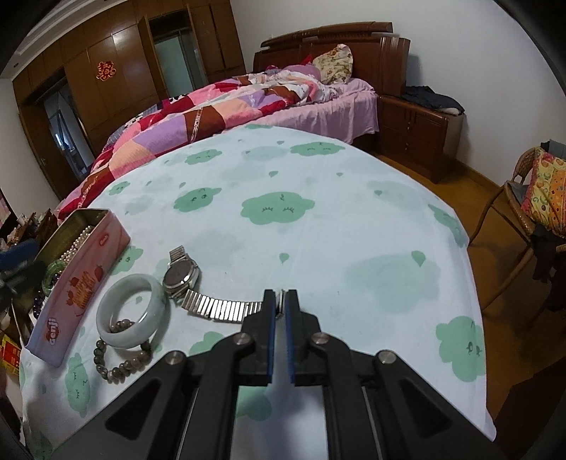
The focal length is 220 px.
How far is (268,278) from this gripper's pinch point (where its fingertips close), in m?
0.027

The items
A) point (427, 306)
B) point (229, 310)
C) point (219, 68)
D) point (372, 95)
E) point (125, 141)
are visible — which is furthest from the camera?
point (219, 68)

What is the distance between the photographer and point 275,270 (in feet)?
0.516

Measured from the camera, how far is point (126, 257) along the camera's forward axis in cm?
20.6

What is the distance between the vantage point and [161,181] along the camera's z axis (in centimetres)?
30.7

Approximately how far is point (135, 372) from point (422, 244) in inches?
9.27

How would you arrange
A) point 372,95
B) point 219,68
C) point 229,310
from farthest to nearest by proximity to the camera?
point 219,68
point 372,95
point 229,310

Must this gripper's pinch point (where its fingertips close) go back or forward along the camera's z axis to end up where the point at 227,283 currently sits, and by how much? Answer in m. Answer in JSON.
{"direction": "forward", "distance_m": 0.029}

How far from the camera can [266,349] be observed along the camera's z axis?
0.250 feet

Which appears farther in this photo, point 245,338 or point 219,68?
point 219,68

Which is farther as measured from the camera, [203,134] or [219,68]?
[219,68]

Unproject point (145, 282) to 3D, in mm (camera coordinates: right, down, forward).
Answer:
(-116, 36, 165)

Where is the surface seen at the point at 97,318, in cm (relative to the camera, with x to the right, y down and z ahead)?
(-15.0, 6.5, 12.7)

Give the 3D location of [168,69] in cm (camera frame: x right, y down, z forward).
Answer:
(-186.2, -296.2, 249.5)

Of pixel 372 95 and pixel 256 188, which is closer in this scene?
pixel 256 188

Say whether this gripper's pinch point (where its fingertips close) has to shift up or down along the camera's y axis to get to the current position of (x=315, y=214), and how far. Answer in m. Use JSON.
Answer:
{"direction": "up", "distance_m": 0.060}

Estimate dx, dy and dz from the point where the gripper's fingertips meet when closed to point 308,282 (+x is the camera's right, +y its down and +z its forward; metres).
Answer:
(0.021, -0.009, 0.015)

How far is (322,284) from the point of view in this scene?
13.9 centimetres

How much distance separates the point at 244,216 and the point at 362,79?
165.7cm

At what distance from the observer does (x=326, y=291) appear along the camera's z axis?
136 millimetres

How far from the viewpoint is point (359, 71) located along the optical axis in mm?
1148

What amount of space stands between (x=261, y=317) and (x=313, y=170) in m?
0.185

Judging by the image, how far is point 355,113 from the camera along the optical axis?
109.9 cm

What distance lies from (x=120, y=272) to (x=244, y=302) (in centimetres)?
15.5

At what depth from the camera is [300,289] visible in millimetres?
142

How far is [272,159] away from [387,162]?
1.361 m

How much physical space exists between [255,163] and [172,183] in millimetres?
132
